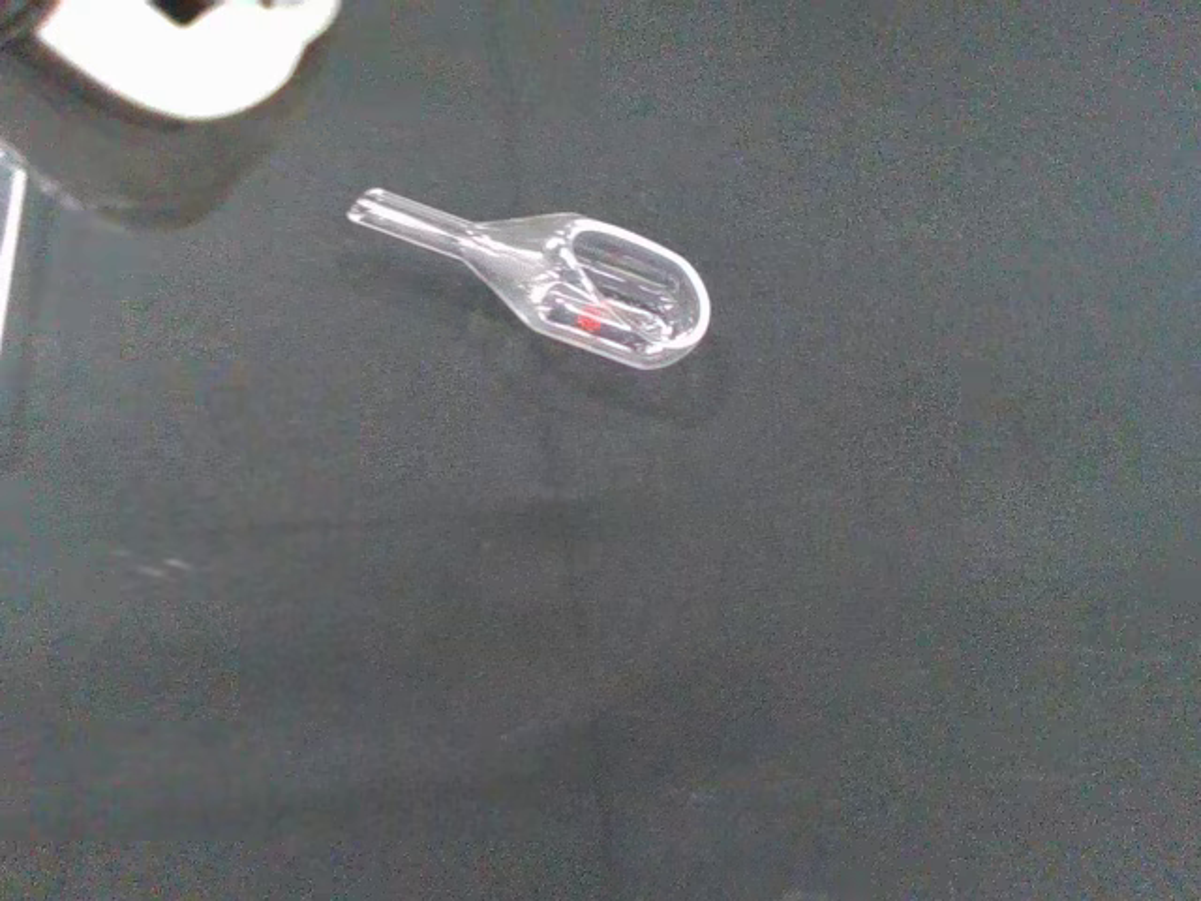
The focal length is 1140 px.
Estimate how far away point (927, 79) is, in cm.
43.4
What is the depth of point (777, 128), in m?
0.41
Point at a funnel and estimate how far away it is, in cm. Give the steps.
Position in the image: (597, 290)
Endpoints: (357, 201), (707, 327)
Apparent span = sqrt((707 - 357)**2 + (327 - 201)**2) = 372 px
Real span ~ 11.2 cm
Depth = focal length * real span / apparent span = 1140 * 11.2 / 372 = 34.3 cm
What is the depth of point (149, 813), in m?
0.26
